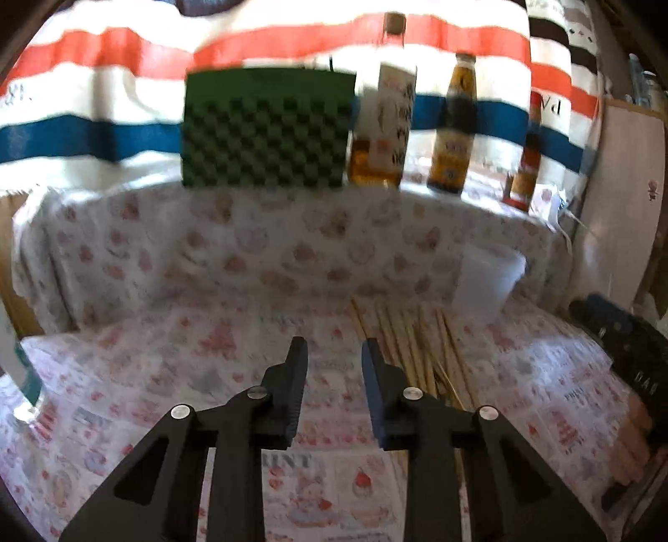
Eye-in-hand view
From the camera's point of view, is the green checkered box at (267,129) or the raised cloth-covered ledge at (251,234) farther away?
The raised cloth-covered ledge
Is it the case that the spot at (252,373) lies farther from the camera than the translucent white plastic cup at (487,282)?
Nope
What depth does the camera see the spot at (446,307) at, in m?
0.350 m
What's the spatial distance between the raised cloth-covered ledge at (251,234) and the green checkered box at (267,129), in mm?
119 mm
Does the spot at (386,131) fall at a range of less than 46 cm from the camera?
Yep
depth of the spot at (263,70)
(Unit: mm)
177 mm
